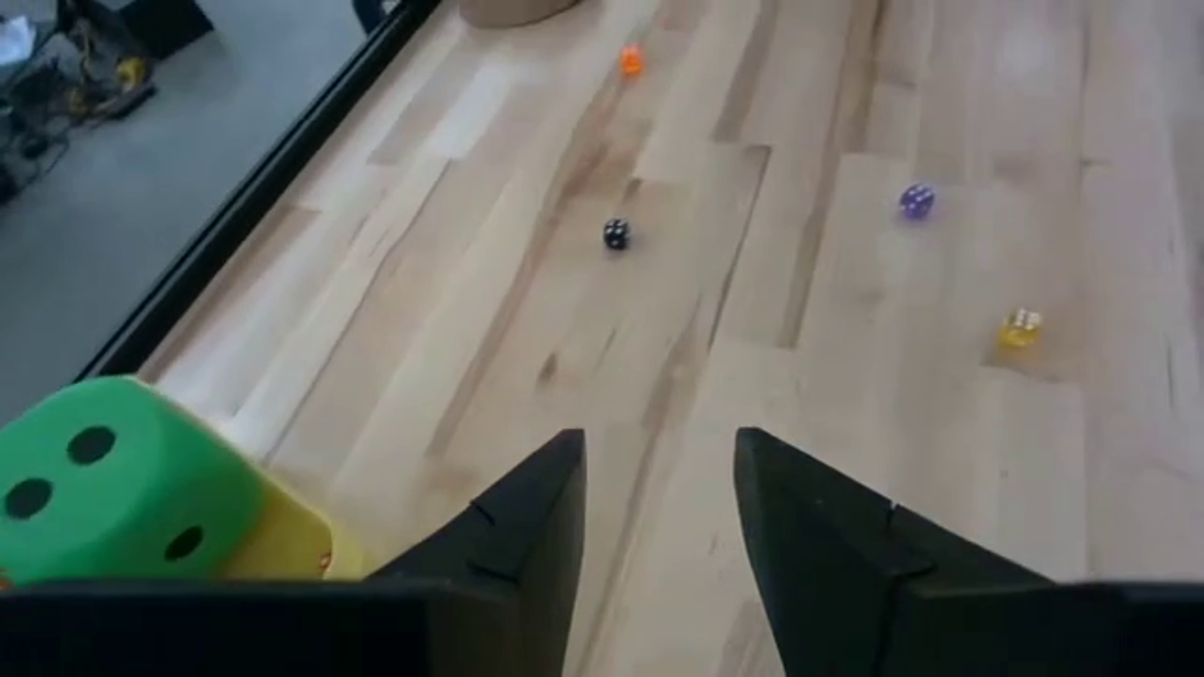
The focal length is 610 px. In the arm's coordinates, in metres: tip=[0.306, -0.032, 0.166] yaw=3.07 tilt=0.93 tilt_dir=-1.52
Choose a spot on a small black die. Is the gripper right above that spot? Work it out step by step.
Small black die: at (616, 234)
Spot straight below the gripper: (702, 615)
Offset right in the picture ~ -0.035 m
Offset up in the picture ~ 0.218 m
Picture right, in the arm's axes = (cos(yaw), sin(yaw)) = (cos(3.07), sin(3.07)) = (-0.997, 0.072)
Picture up, in the arm's axes = (-sin(yaw), cos(yaw)) = (-0.072, -0.997)
Move = offset right * picture right + offset up * picture up = -0.035 * (-0.997, 0.072) + 0.218 * (-0.072, -0.997) = (0.019, -0.220) m
New position = tip + move = (0.306, -0.032) + (0.019, -0.220) = (0.325, -0.252) m
Distance to move = sqrt(0.019**2 + (-0.220)**2) = 0.221 m
Lined up (within 0.02 m)? 0.221 >= 0.02, so no
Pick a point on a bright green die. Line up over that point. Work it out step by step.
Bright green die: at (132, 497)
Spot straight below the gripper: (702, 615)
Offset right in the picture ~ -0.222 m
Offset up in the picture ~ 0.037 m
Picture right, in the arm's axes = (cos(yaw), sin(yaw)) = (cos(3.07), sin(3.07)) = (-0.997, 0.072)
Picture up, in the arm's axes = (-sin(yaw), cos(yaw)) = (-0.072, -0.997)
Move = offset right * picture right + offset up * picture up = -0.222 * (-0.997, 0.072) + 0.037 * (-0.072, -0.997) = (0.219, -0.053) m
New position = tip + move = (0.306, -0.032) + (0.219, -0.053) = (0.525, -0.085) m
Distance to move = sqrt(0.219**2 + (-0.053)**2) = 0.225 m
Lined up before the move (within 0.02 m)? 0.225 >= 0.02, so no
